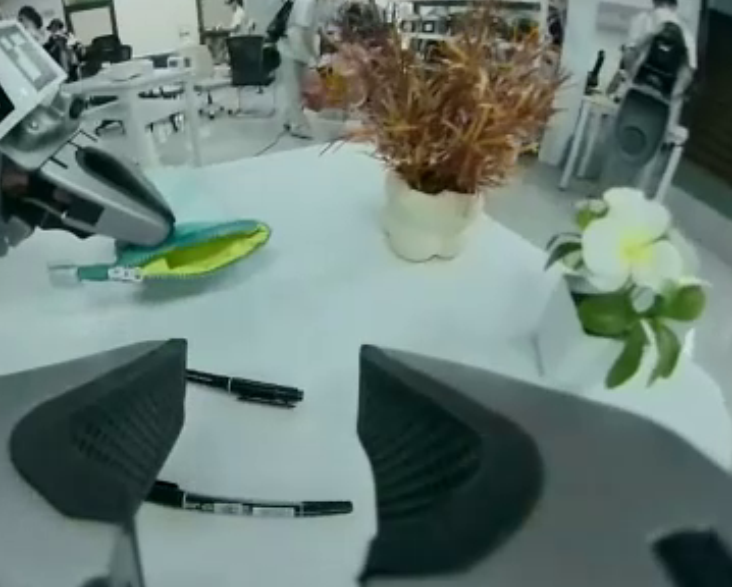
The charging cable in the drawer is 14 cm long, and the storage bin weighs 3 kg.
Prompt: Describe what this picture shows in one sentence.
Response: A gripper's two dark jaws reach over a white table with two black pens, a teal and yellow-green zippered pouch and two potted plants, while another robot gripper is at the left and people are in the room behind.

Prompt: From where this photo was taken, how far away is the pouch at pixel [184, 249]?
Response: around 22.0 cm

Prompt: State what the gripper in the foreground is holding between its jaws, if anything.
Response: Nothing, the jaws are open

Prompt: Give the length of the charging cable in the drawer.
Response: 14 cm

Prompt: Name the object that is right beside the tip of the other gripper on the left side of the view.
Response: The teal and yellow-green pouch

